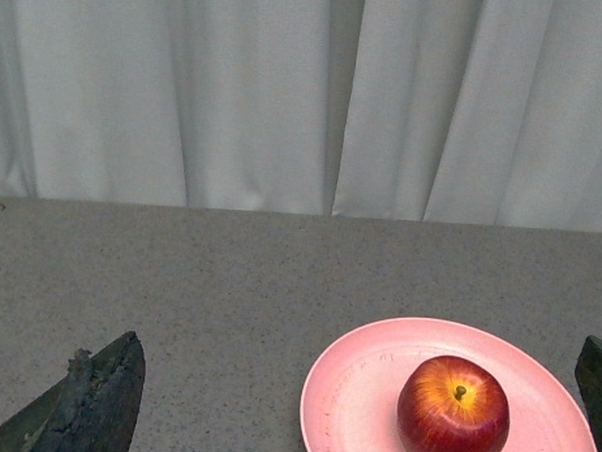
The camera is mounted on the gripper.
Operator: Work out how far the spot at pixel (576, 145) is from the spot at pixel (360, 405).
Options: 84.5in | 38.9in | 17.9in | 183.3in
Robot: 17.9in
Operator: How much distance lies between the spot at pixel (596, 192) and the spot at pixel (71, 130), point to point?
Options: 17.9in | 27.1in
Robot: 27.1in
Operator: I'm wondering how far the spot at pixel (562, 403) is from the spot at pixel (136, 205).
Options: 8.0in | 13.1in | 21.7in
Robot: 21.7in
